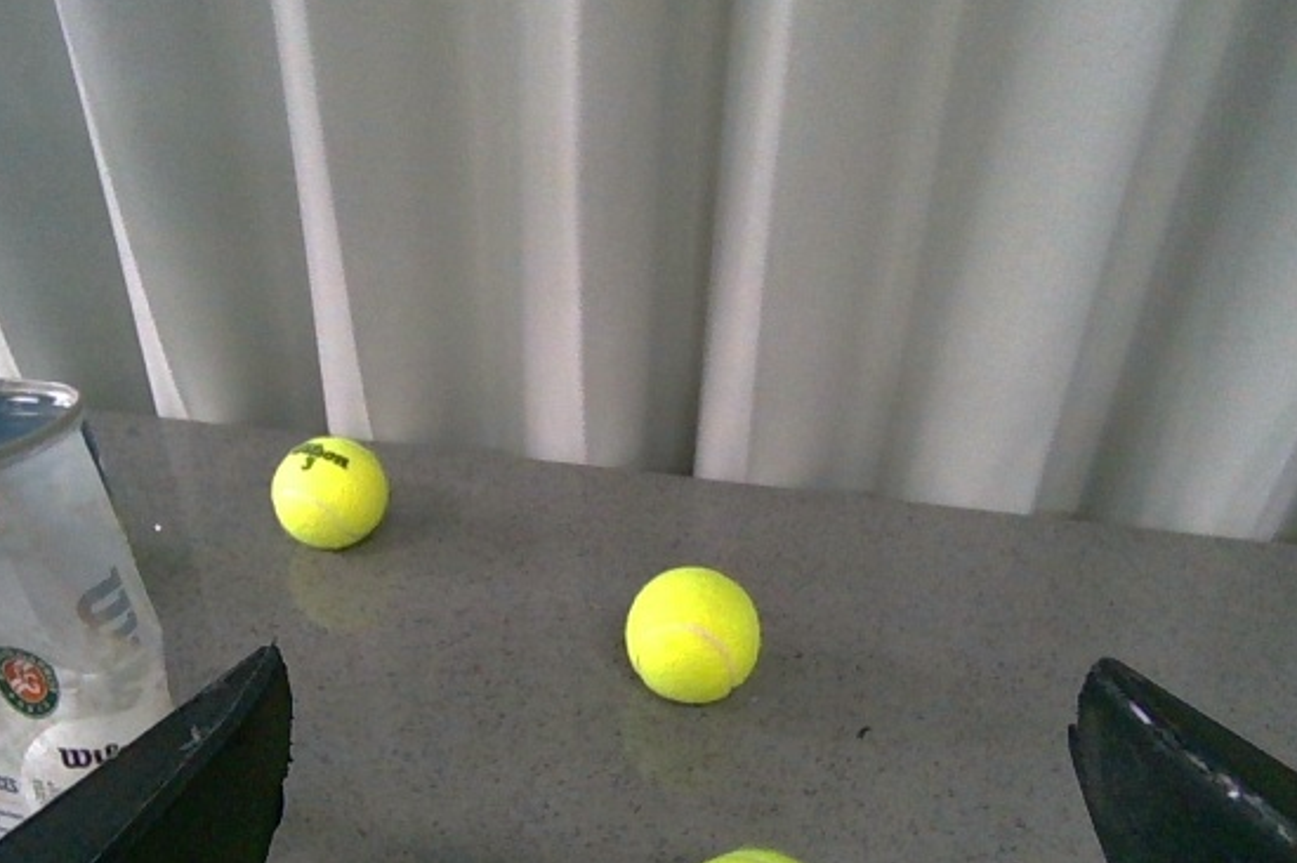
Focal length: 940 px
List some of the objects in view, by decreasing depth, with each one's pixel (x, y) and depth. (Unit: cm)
yellow tennis ball: [328, 491], 55.1 cm
yellow tennis ball: [692, 633], 45.0 cm

